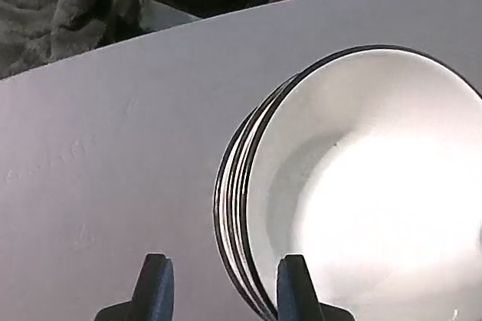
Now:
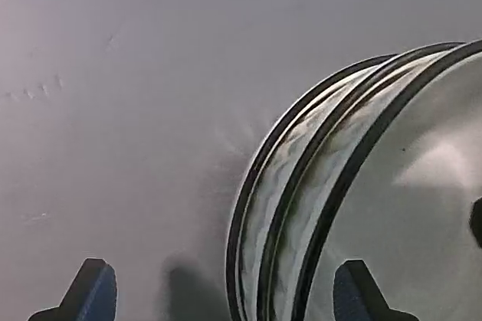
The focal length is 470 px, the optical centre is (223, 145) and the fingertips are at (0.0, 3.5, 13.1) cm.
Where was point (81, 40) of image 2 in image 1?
[110, 106]
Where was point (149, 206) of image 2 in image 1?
[175, 226]
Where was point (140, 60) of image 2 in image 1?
[154, 117]
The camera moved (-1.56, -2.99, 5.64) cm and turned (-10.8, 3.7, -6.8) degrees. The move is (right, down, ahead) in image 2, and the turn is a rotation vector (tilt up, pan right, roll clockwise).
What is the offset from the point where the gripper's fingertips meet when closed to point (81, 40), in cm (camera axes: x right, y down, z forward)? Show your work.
Match in image 1: (110, 106)
Lens distortion: too large to triangulate
Estimated depth ≈ 14.7 cm
Right of the camera ≈ -4.7 cm
Down from the camera ≈ -3.5 cm
Offset = (right, down, depth) - fingertips = (-4.7, -3.5, 14.7) - (0.0, 3.5, 13.1) = (-4.7, -7.0, 1.6) cm
Would closing now pinch that exact spot? no
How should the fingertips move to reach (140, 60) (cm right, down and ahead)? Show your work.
Match in image 1: (154, 117)
Lens distortion: small
Corrected for the turn = (154, 117) rotated by (10.8, -3.7, 6.8) degrees = (129, 15)
Shift in y = 15 - 60 = -45 px
Pixels from centre = 15 - 145 = -130 px
Depth = (focal length · move down - pixels from centre · move ahead) / shift = (470 · (-2.99) - (-130) · 5.64) / (-45) = (-1405.3 - (-733.2)) / (-45) = -672.1 / (-45) = 14.9 cm
Right of the camera = (x - centre x) · depth / focal length = (140 - 223) · 14.9 / 470 = -2.6 cm
Down from the camera = (y - centre y) · depth / focal length = (60 - 145) · 14.9 / 470 = -2.7 cm
Offset = (right, down, depth) - fingertips = (-2.6, -2.7, 14.9) - (0.0, 3.5, 13.1) = (-2.6, -6.2, 1.8) cm
Would closing now pinch that exact spot? no
